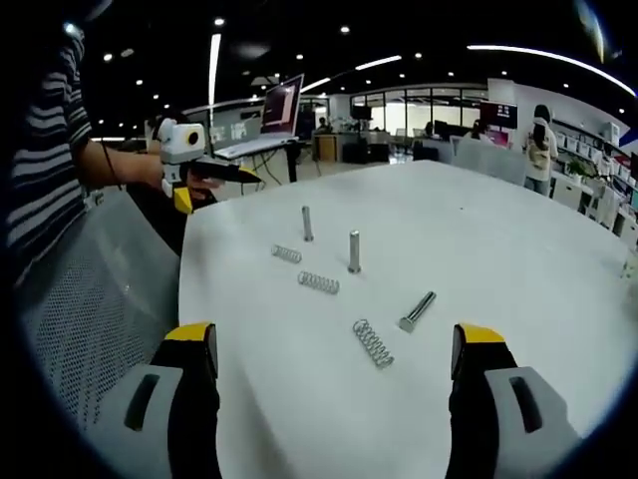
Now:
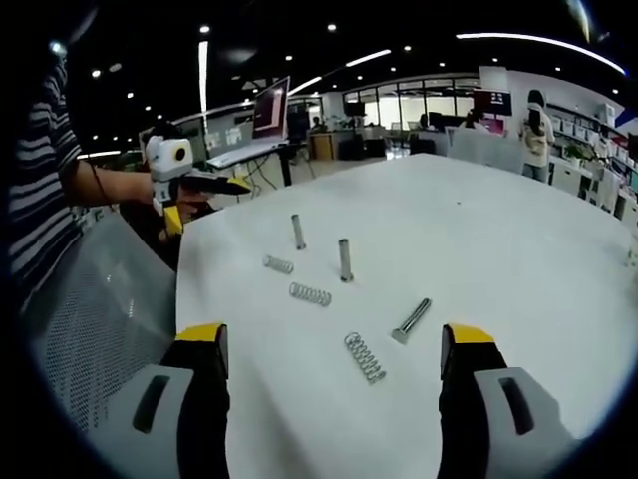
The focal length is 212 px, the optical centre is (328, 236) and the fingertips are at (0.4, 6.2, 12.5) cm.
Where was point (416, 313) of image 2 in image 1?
[421, 304]
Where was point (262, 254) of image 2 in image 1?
[270, 244]
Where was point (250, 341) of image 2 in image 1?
[256, 325]
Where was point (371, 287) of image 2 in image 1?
[377, 280]
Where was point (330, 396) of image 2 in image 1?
[338, 381]
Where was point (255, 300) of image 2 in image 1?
[262, 287]
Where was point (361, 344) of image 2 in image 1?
[369, 331]
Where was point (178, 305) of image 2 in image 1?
[181, 290]
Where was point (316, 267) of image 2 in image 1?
[323, 259]
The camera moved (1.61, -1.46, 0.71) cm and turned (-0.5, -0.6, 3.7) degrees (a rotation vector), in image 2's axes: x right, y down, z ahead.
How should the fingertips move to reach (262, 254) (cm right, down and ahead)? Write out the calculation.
Same point in image 1: (270, 244)
Lens distortion: too large to triangulate
Estimated depth ≈ 34.8 cm
Right of the camera ≈ -11.1 cm
Down from the camera ≈ 3.1 cm
Offset = (right, down, depth) − fingertips = (-11.1, 3.1, 34.8) − (0.4, 6.2, 12.5) = (-11.5, -3.1, 22.3) cm
If I closed now, would that point be between the fingertips? no
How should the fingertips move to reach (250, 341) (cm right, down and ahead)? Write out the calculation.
Same point in image 1: (256, 325)
Lens distortion: too large to triangulate
Estimated depth ≈ 19.6 cm
Right of the camera ≈ -8.3 cm
Down from the camera ≈ 11.2 cm
Offset = (right, down, depth) − fingertips = (-8.3, 11.2, 19.6) − (0.4, 6.2, 12.5) = (-8.7, 5.0, 7.1) cm
If I closed now, would that point be between the fingertips? no
